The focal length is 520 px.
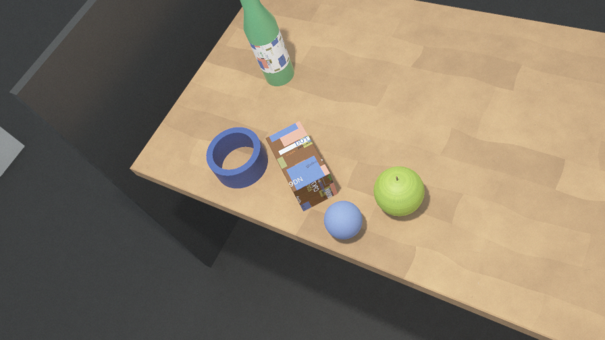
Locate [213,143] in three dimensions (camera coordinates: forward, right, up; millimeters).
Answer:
(925, -160, 48)

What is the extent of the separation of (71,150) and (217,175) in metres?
1.349

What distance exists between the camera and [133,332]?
1.578 metres

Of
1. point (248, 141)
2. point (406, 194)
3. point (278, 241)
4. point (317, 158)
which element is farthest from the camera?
point (278, 241)

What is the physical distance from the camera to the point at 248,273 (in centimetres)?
158.8

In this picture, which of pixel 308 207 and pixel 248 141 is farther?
pixel 248 141

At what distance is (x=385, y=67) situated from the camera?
98.4 centimetres

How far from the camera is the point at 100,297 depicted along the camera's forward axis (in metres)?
1.663

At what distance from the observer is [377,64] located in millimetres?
992

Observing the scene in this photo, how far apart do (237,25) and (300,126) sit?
388mm

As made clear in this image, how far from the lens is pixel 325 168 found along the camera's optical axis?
81.7 cm

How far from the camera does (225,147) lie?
94.8cm

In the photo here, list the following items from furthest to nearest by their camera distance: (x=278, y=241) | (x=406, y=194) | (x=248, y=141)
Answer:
(x=278, y=241)
(x=248, y=141)
(x=406, y=194)

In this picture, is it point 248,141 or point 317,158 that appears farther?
point 248,141

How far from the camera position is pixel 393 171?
0.792m

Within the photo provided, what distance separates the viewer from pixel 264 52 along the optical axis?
0.938 meters

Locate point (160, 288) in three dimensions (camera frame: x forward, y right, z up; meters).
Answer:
(1.632, -0.447, -0.373)

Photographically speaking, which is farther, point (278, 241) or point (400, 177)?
point (278, 241)

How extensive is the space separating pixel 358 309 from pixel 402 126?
721mm

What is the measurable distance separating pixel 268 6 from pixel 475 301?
2.474 feet

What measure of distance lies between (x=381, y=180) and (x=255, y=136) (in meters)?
0.246

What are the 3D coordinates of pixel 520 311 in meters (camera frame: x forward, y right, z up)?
(0.716, 0.302, -0.195)

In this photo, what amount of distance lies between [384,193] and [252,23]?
14.64 inches
